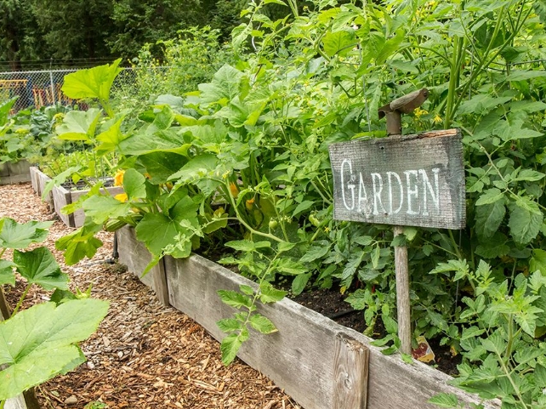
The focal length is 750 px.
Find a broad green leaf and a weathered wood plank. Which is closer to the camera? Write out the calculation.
Broad green leaf: at (170, 230), depth ≈ 319.6 cm
Weathered wood plank: at (401, 179), depth ≈ 217.5 cm
Compare the depths: 217.5 < 319.6
Closer: weathered wood plank
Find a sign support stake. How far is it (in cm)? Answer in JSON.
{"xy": [401, 252], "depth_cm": 222.7}
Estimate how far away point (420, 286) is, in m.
2.430
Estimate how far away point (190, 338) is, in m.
3.241
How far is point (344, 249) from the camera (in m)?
2.509
